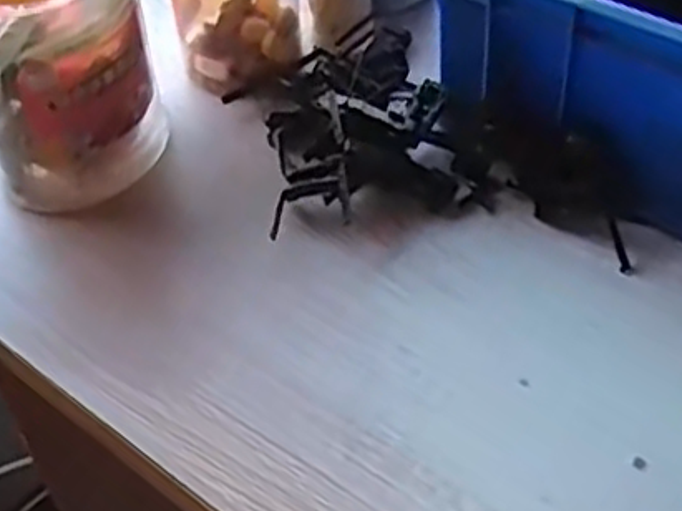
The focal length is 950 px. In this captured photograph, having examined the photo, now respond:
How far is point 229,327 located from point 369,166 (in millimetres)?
130

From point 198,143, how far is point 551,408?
0.285 m

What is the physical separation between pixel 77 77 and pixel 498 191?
0.834 ft

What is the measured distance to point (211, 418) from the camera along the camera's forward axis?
1.578ft

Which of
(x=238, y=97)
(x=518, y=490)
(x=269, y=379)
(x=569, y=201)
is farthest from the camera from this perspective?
(x=238, y=97)

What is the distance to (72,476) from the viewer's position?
47.19 inches

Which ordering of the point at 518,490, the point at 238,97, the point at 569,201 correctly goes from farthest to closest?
1. the point at 238,97
2. the point at 569,201
3. the point at 518,490

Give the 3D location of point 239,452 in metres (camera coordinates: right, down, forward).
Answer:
(-0.050, 0.097, 0.466)

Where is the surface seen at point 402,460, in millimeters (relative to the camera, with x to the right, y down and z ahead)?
(29, 98, 459)

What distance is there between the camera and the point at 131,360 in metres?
0.506

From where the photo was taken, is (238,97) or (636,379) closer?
(636,379)

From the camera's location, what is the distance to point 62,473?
119.5cm

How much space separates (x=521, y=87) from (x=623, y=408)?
19.0cm

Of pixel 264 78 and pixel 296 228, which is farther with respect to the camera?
pixel 264 78

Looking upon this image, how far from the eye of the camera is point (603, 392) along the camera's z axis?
476 mm

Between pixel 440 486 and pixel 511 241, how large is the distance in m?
0.161

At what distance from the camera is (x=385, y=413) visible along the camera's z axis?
0.477m

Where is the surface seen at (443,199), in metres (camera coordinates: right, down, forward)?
(0.061, -0.033, 0.563)

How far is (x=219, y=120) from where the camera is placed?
62.4cm

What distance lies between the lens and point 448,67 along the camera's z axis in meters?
0.580

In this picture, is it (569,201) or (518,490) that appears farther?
(569,201)

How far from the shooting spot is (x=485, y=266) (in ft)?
1.748

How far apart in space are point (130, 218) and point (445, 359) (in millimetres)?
214
